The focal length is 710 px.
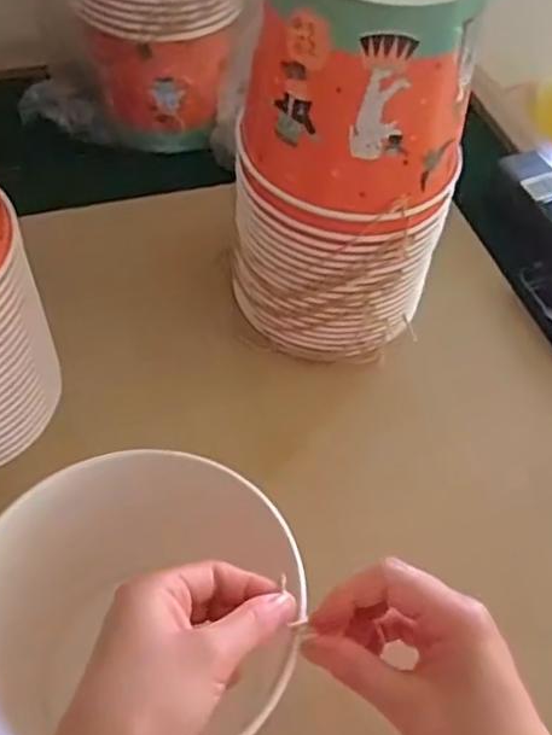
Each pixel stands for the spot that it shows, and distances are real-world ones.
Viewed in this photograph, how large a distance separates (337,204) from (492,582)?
0.962ft

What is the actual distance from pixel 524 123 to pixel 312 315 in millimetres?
445

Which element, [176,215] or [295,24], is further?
[176,215]

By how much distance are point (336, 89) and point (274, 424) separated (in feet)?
0.909

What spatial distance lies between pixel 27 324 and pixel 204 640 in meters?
0.309

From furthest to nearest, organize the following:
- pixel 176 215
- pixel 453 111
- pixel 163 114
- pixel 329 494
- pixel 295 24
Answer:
1. pixel 163 114
2. pixel 176 215
3. pixel 329 494
4. pixel 453 111
5. pixel 295 24

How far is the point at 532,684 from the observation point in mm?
472

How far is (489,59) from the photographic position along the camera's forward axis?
4.394 ft

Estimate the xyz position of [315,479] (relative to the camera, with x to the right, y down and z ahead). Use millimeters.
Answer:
(33, 93, 581)

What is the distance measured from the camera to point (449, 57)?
0.421 m

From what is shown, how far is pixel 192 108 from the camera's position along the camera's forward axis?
722 millimetres

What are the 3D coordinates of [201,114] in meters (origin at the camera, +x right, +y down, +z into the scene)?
(-0.074, -0.252, 0.727)

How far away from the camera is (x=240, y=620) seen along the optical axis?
0.291m

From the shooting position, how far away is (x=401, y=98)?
42.4 cm

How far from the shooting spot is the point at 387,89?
420mm

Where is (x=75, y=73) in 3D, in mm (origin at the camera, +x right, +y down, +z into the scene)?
(-198, -290, 726)

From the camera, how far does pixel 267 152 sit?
485 millimetres

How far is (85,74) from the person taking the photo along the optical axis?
728 millimetres

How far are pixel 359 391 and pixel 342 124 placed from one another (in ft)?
0.748

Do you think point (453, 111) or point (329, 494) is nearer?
point (453, 111)

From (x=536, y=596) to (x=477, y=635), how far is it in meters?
0.228

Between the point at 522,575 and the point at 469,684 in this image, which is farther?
the point at 522,575

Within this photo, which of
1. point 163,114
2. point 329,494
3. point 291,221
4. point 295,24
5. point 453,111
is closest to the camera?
point 295,24
